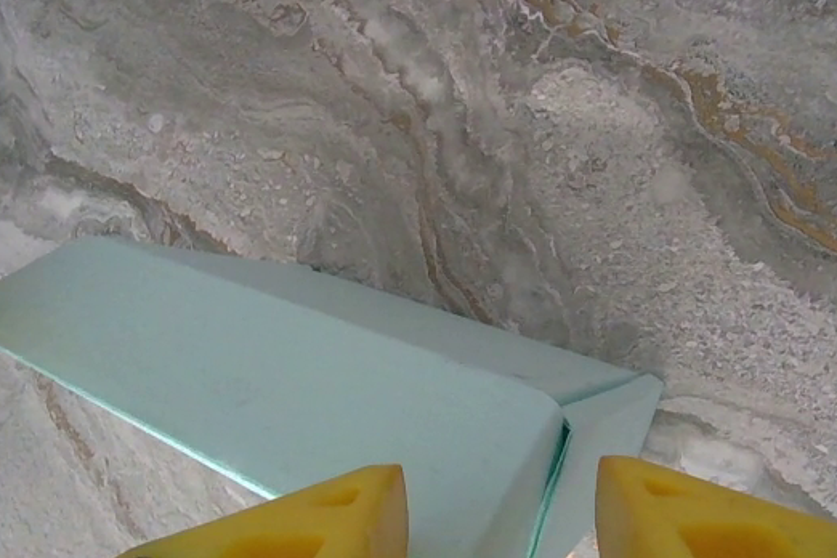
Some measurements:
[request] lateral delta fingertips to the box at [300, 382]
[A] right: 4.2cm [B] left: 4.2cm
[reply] B
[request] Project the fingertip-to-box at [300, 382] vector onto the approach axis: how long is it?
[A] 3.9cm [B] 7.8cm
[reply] A
